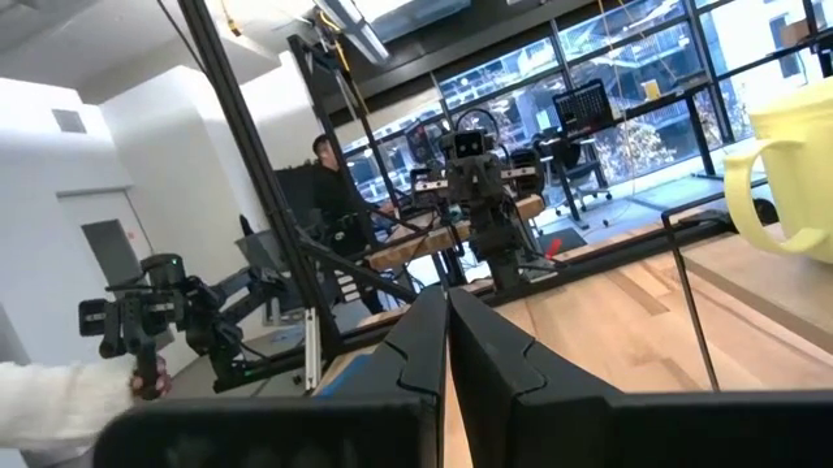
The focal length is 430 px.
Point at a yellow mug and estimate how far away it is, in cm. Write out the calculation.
Position in the image: (794, 122)
Edges: (778, 99), (778, 252)
Size in the image = 252 - 99 = 153 px
Actual size ≈ 7.9 cm
Depth = focal length · actual size / size in the image = 430 · 7.9 / 153 = 22.2 cm
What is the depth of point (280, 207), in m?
0.778
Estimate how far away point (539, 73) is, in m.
4.451
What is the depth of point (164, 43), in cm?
379.5
